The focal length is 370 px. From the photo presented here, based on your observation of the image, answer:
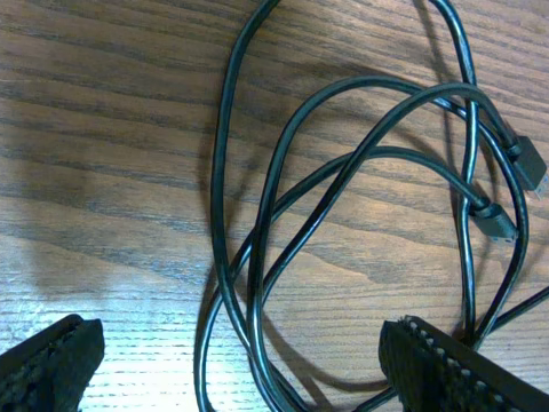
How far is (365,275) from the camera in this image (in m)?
0.17

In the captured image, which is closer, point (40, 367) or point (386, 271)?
point (40, 367)

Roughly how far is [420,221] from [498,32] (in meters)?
0.10

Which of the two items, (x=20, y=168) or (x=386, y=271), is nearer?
(x=20, y=168)

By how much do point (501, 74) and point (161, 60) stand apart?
159 millimetres

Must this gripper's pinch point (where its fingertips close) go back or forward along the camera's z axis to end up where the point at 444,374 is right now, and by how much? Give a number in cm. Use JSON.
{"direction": "back", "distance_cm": 1.7}

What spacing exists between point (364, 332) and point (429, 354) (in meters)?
0.10

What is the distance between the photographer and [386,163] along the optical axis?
0.17 metres

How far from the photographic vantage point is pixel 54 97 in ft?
0.39

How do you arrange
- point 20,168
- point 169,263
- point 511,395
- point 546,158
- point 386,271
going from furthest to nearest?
point 546,158 → point 386,271 → point 169,263 → point 20,168 → point 511,395

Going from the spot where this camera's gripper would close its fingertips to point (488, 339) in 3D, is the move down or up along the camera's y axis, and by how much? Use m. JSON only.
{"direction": "down", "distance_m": 0.037}

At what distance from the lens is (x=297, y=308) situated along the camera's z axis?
16.2 cm

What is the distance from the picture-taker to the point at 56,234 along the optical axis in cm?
12.4

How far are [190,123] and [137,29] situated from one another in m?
0.04

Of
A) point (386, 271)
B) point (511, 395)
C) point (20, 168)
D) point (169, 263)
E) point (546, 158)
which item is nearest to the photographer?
point (511, 395)

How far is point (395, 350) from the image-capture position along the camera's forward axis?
0.332 feet

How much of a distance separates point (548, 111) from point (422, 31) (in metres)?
0.09

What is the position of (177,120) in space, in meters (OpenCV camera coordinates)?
(-0.036, -0.031, 0.135)

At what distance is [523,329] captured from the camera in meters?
0.21

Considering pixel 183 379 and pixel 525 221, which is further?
pixel 525 221

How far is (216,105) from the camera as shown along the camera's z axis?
139mm

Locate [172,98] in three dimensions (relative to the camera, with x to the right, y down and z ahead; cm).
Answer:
(-3.7, -3.9, 13.3)

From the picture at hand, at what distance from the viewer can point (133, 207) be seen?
0.13 metres

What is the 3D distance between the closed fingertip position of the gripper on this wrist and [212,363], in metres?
0.07

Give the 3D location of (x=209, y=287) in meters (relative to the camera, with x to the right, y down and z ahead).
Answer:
(-0.026, 0.033, 0.147)

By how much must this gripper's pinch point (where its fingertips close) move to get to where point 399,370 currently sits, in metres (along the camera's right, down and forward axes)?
(0.041, 0.009, 0.004)
